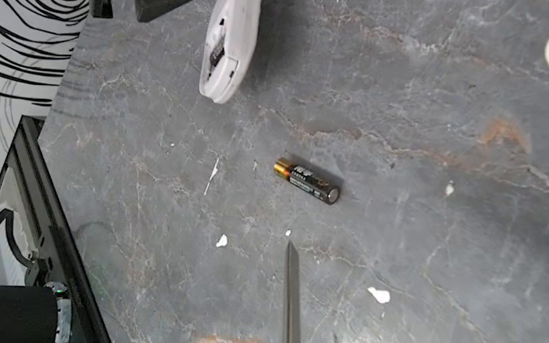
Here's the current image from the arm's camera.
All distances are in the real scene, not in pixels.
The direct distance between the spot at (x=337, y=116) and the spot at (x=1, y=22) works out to 49 centimeters.
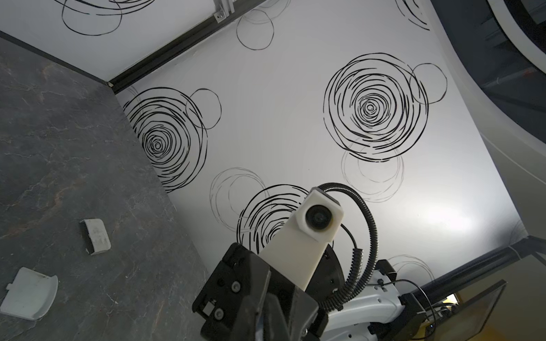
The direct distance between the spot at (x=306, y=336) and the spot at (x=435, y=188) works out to 75 centimeters.
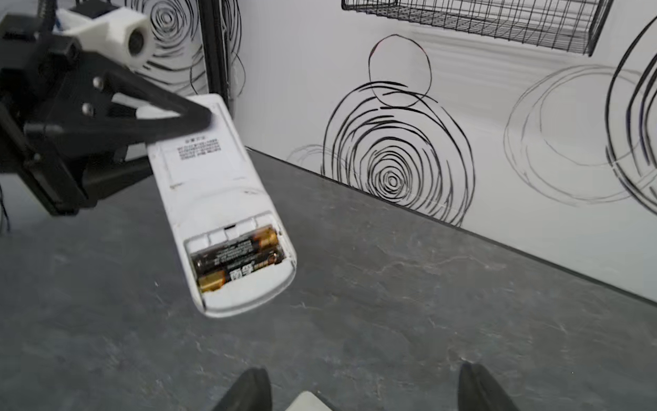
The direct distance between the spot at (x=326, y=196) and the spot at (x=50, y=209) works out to 44 centimeters.
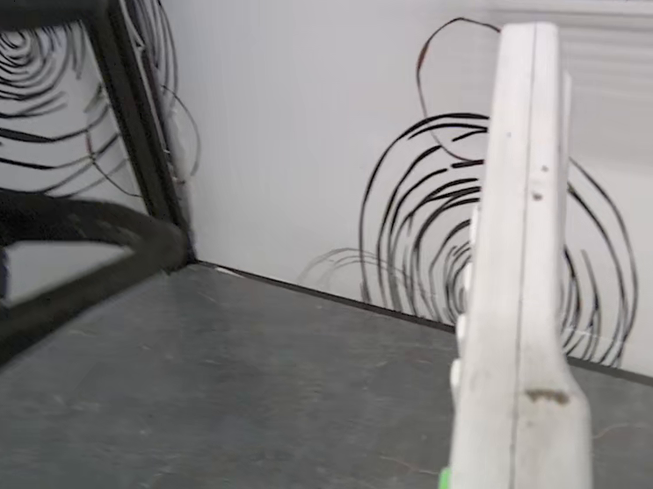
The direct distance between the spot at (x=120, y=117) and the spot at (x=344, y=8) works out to 32 centimeters.
